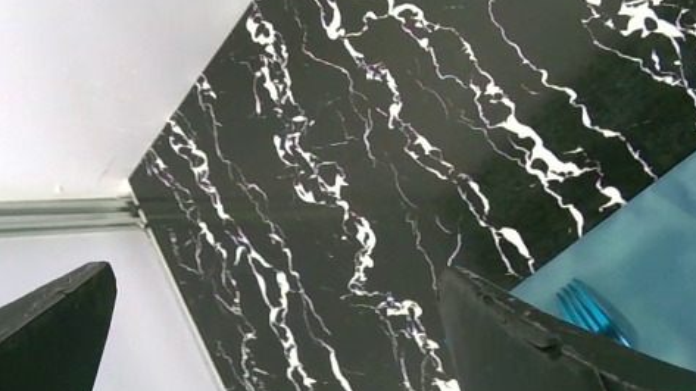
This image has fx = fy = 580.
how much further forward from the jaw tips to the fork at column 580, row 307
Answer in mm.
107 millimetres
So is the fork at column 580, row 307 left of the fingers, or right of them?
Right
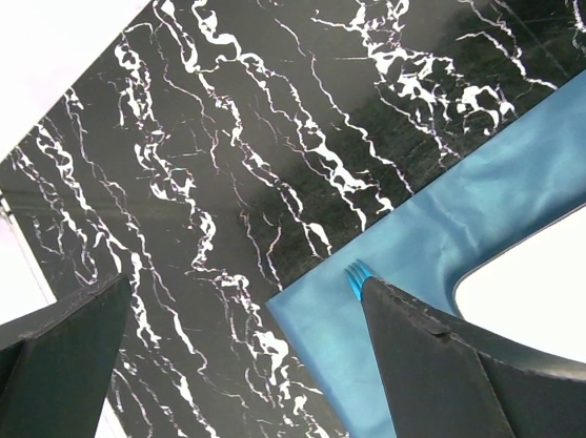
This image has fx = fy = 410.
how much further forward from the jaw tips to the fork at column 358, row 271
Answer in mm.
146 millimetres
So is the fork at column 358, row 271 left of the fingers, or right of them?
Right
